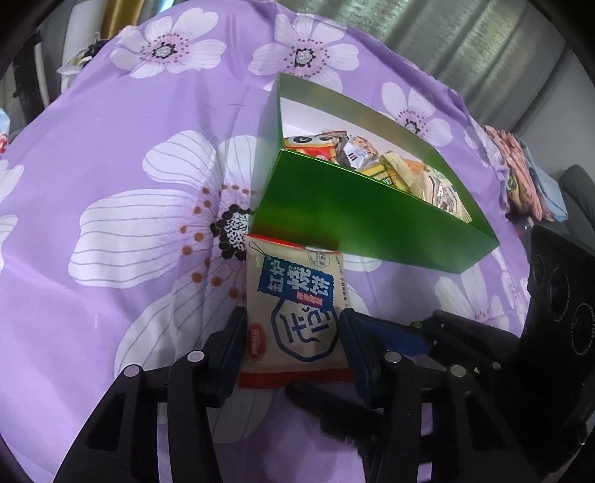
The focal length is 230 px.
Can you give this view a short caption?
Robot gripper reaching for a snack packet

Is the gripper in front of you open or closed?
Open, around the packet

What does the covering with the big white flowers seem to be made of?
Fabric

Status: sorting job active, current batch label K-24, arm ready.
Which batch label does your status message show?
The current batch label is K-24.

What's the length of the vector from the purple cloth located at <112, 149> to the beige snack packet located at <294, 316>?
approx. 20.1 centimeters

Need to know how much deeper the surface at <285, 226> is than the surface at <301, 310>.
approx. 2.3 centimeters

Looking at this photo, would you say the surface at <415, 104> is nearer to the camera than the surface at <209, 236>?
nope

